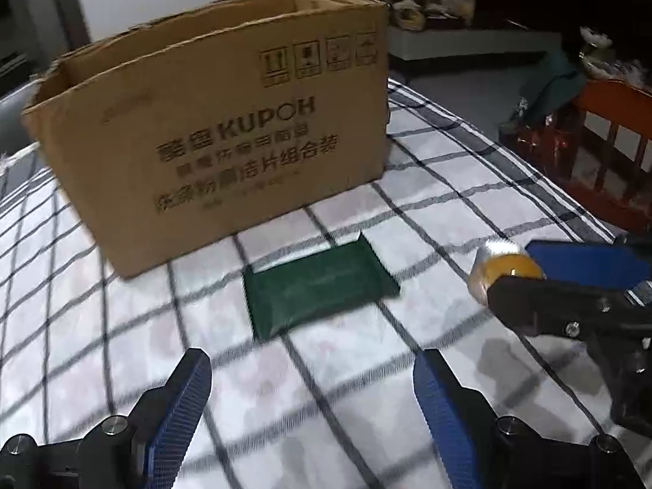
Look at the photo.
[request] Kindly provide the distance between the flat dark green snack packet at (319, 287) and the cup at (504, 267). Give it in cm. Tell me briefly.
[reply] ~11.8 cm
[request] Which is farther from the spot the photo was taken from, the cup or the open brown cardboard box? Answer in a sentence.
[reply] My answer is the open brown cardboard box.
[request] Can you estimate how long the flat dark green snack packet is (cm)? Tell me briefly.
[reply] Maybe 8.9 cm.
[request] Work out how far the flat dark green snack packet is from the camera's viewpoint. Give it in cm. Answer in a sentence.
[reply] That's 22.1 cm.
